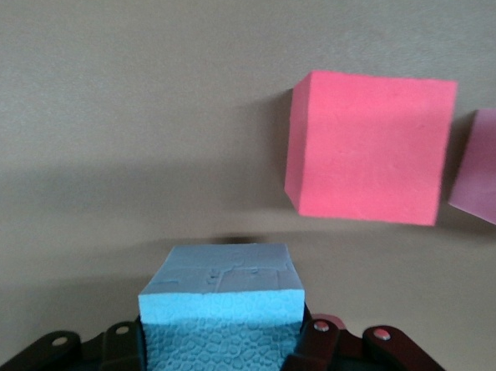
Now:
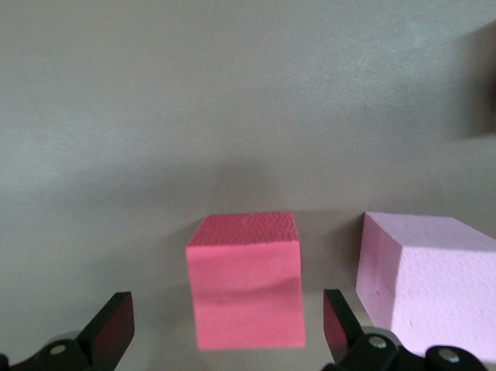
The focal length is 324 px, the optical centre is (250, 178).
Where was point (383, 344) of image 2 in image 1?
on the gripper
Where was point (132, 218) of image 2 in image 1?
[201, 77]
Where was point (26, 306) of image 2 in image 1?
[39, 177]
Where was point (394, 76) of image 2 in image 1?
out of view
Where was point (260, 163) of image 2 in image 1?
[372, 31]
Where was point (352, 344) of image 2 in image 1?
on the gripper
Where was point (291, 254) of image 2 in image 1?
[448, 99]
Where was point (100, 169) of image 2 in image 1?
[172, 6]
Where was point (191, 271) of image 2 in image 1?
[313, 105]
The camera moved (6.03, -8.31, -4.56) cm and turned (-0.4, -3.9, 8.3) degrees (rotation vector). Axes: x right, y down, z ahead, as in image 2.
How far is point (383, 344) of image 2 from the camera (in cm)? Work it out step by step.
Match in image 1: it moves with the camera, so can't triangulate
Depth by eye ≈ 10.2 cm
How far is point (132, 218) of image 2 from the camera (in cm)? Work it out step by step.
Match in image 1: (201, 77)
Lens distortion: small
Corrected for the turn = (201, 77) rotated by (0.4, 3.9, -8.3) degrees = (209, 82)
Disparity in y = 82 − 218 = -136 px
Pixels from centre = 82 − 178 = -96 px
Depth = (focal length × move down − pixels from centre × move ahead) / disparity = (324 × (-8.31) − (-96) × (-4.56)) / (-136) = (-2692.44 − 437.76) / (-136) = -3130.2 / (-136) = 23.0 cm
